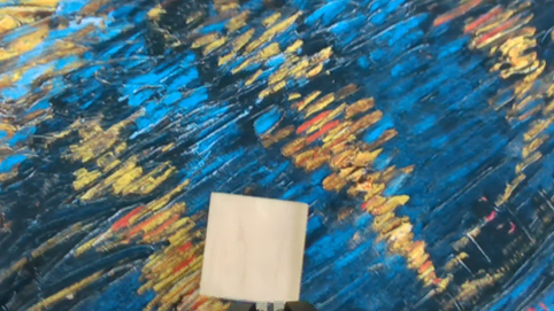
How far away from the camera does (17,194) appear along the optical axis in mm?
365

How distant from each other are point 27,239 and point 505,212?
1.118 feet

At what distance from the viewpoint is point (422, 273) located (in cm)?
37.0

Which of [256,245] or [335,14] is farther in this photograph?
[335,14]

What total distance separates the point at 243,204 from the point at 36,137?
6.54 inches

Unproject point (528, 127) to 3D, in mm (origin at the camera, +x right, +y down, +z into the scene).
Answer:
(182, -20, 380)

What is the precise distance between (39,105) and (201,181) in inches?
4.98

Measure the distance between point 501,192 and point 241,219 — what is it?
0.20m

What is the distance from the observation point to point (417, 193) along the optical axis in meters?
0.37

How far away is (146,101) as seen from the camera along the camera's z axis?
1.224 ft

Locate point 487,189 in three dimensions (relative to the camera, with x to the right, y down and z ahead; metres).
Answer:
(0.152, 0.025, 0.376)

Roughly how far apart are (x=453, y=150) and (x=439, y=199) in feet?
0.12

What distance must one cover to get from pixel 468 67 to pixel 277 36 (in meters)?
0.14

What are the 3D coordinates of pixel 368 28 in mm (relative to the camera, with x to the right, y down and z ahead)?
(66, -92, 381)

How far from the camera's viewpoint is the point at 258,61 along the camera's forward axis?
378mm

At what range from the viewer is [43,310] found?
14.22 inches

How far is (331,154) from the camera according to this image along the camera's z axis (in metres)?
0.37

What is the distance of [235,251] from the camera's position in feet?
1.01

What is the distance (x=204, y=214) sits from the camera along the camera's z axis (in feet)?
1.21

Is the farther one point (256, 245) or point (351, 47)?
point (351, 47)

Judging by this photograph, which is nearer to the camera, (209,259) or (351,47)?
(209,259)
